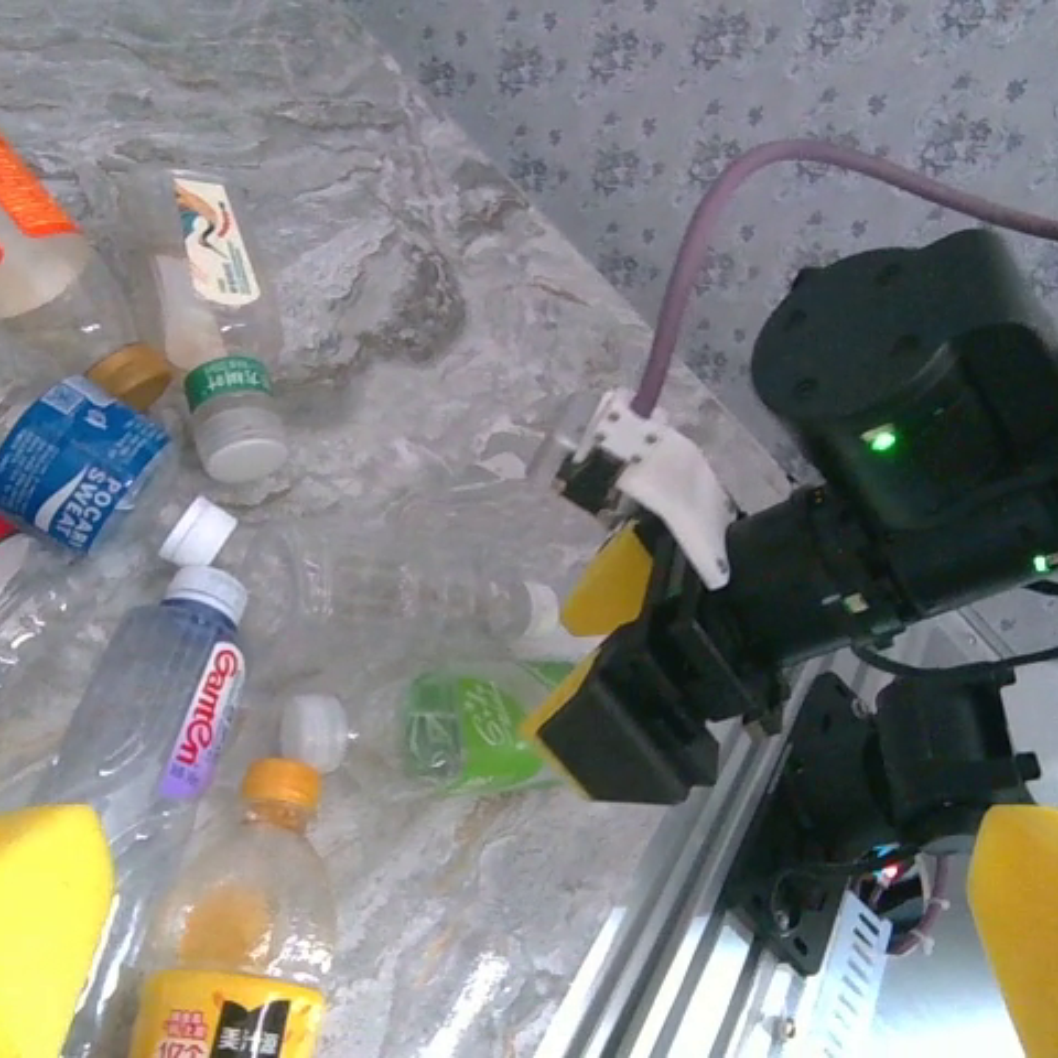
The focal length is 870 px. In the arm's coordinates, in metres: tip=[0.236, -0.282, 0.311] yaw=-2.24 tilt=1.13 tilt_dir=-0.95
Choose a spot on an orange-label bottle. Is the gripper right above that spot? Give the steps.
Orange-label bottle: pixel (195, 1015)
Spot straight below the gripper: (130, 1032)
Gap right in the image: about 0.015 m
Gap up in the image: about 0.005 m
Image right, in the arm's axes = (cos(yaw), sin(yaw)) = (cos(-2.24), sin(-2.24)) = (-0.620, -0.784)
Image up, in the arm's axes = (-sin(yaw), cos(yaw)) = (0.784, -0.620)
Move = gap right * image right + gap up * image up = 0.015 * (-0.620, -0.784) + 0.005 * (0.784, -0.620) = (-0.005, -0.015) m
New position = tip + move = (0.236, -0.282) + (-0.005, -0.015) = (0.231, -0.297) m
Distance to move = sqrt((-0.005)^2 + (-0.015)^2) = 0.016 m
Lined up (within 0.02 m)? 0.016 < 0.02, so yes
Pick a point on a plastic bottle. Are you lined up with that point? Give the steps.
Plastic bottle: pixel (239, 948)
Spot straight below the gripper: (130, 1032)
Gap right in the image: about 0.026 m
Gap up in the image: about 0.024 m
Image right, in the arm's axes = (cos(yaw), sin(yaw)) = (cos(-2.24), sin(-2.24)) = (-0.620, -0.784)
Image up, in the arm's axes = (-sin(yaw), cos(yaw)) = (0.784, -0.620)
Move = gap right * image right + gap up * image up = 0.026 * (-0.620, -0.784) + 0.024 * (0.784, -0.620) = (0.003, -0.035) m
New position = tip + move = (0.236, -0.282) + (0.003, -0.035) = (0.239, -0.317) m
Distance to move = sqrt(0.003^2 + (-0.035)^2) = 0.035 m
Lined up (within 0.02 m)? 0.035 >= 0.02, so no
